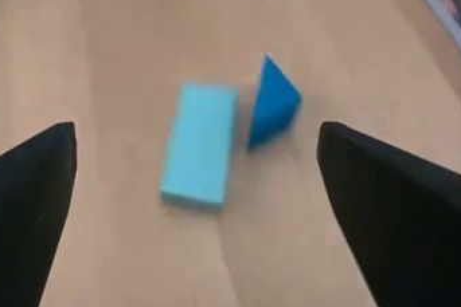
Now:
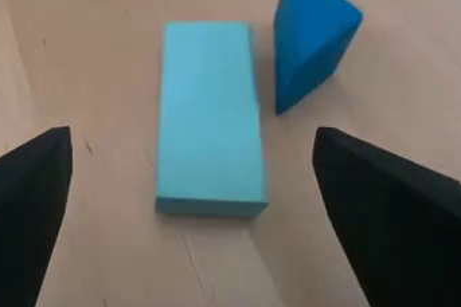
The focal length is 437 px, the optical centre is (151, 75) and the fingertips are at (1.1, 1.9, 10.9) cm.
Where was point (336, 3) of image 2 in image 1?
[287, 88]
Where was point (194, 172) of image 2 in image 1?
[182, 181]
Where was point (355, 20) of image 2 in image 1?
[295, 101]
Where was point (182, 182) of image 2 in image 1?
[176, 184]
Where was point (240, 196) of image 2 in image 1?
[209, 198]
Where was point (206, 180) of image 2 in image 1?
[189, 187]
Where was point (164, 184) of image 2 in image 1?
[166, 184]
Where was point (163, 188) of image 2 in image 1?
[165, 186]
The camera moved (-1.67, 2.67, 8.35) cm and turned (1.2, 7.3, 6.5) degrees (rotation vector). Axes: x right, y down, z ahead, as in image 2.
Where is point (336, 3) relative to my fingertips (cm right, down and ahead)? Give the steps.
Same point in image 1: (287, 88)
Lens distortion: small
Corrected for the turn = (287, 88) rotated by (-1.2, -7.3, -6.5) degrees = (229, 85)
Shift in x = 229 - 336 = -107 px
Pixels from centre = 229 - 151 = 78 px
Depth = (focal length * move right - pixels from centre * move ahead) / shift = (437 * (-1.67) - 78 * 8.35) / (-107) = (-729.79 - 651.3) / (-107) = -1381.09 / (-107) = 12.9 cm
Right of the camera = (x - centre x) * depth / focal length = (336 - 151) * 12.9 / 437 = 5.5 cm
Down from the camera = (y - centre y) * depth / focal length = (3 - 75) * 12.9 / 437 = -2.1 cm
From the fingertips = (right, down, depth) - fingertips = (5.5, -2.1, 12.9) - (1.1, 1.9, 10.9) = (4.4, -4.0, 2.0) cm
Would the fingertips close on that exact spot? no
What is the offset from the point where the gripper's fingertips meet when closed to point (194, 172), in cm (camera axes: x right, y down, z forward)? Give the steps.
Same point in image 1: (182, 181)
Lens distortion: small
Corrected for the turn = (182, 181) rotated by (-1.2, -7.3, -6.5) degrees = (139, 189)
Shift in x = 139 - 194 = -55 px
Pixels from centre = 139 - 151 = -12 px
Depth = (focal length * move right - pixels from centre * move ahead) / shift = (437 * (-1.67) - (-12) * 8.35) / (-55) = (-729.79 - (-100.2)) / (-55) = -629.59 / (-55) = 11.4 cm
Right of the camera = (x - centre x) * depth / focal length = (194 - 151) * 11.4 / 437 = 1.1 cm
Down from the camera = (y - centre y) * depth / focal length = (172 - 75) * 11.4 / 437 = 2.5 cm
From the fingertips = (right, down, depth) - fingertips = (1.1, 2.5, 11.4) - (1.1, 1.9, 10.9) = (0.0, 0.6, 0.5) cm
Would the fingertips close on that exact spot? yes
